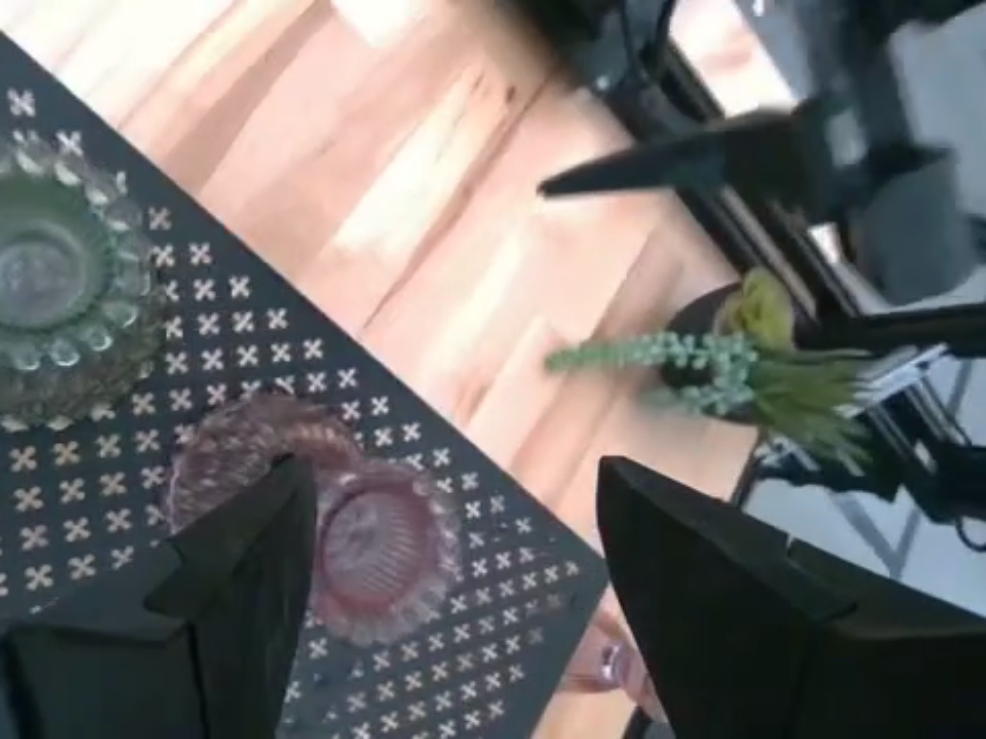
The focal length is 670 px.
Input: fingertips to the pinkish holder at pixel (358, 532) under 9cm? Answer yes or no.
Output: Yes
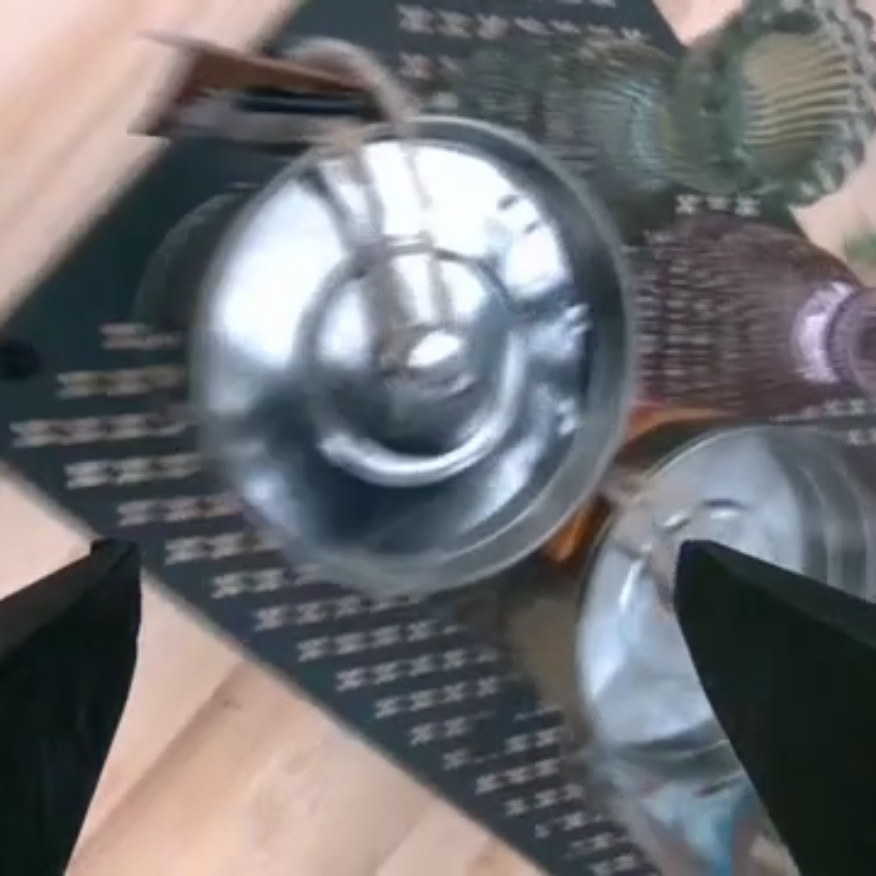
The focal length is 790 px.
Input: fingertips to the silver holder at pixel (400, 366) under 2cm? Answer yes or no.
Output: No
